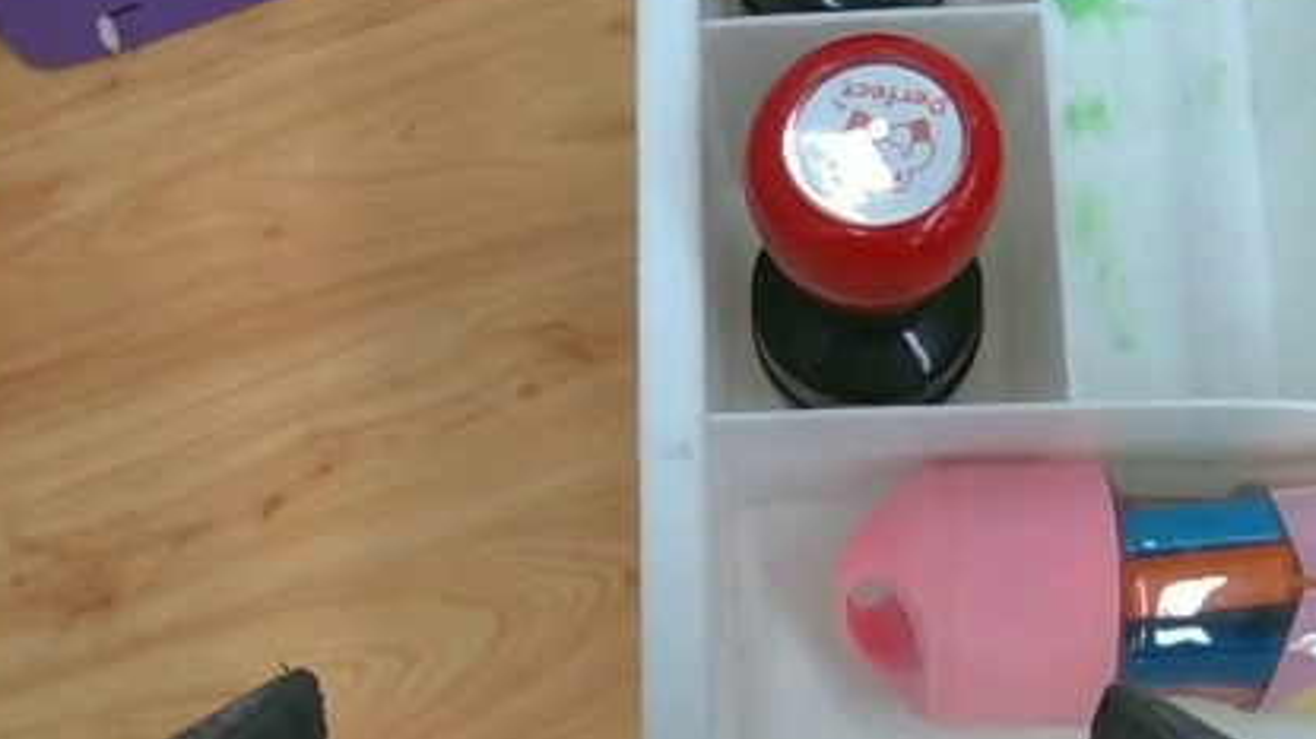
A grasp on the pink cap requires a jaw opening of about 0.04 m.
